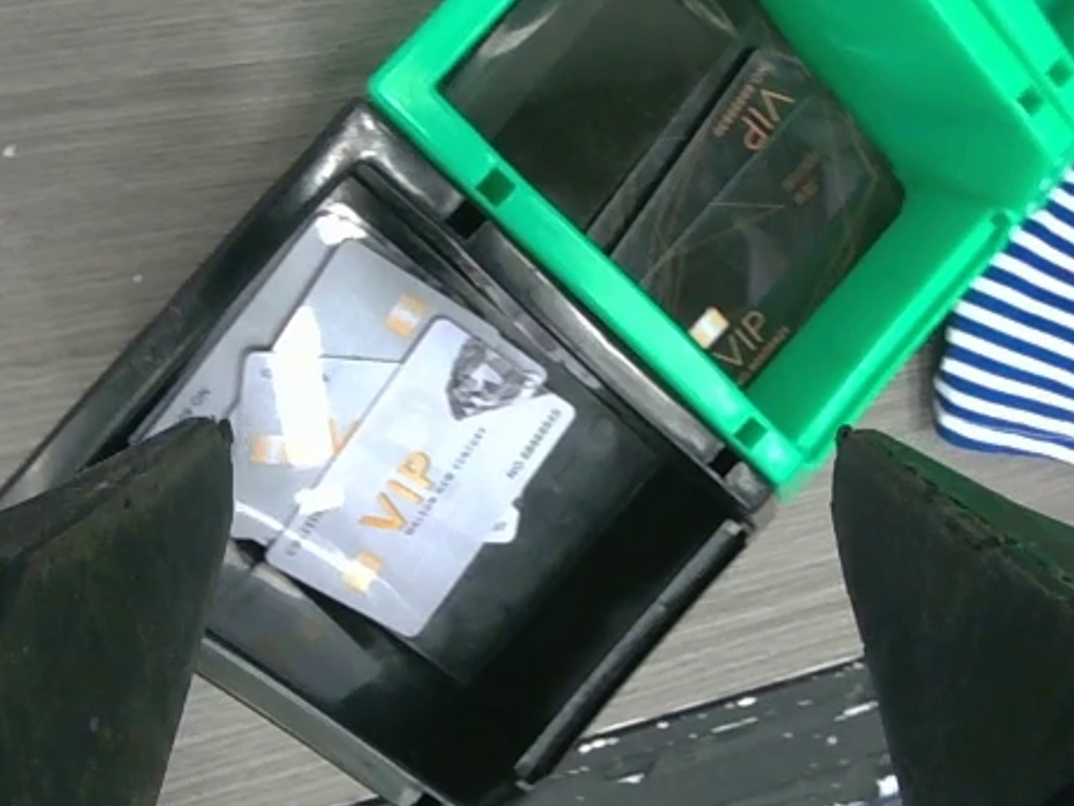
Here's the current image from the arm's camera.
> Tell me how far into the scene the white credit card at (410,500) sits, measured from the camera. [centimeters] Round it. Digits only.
30
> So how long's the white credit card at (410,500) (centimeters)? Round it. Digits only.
9
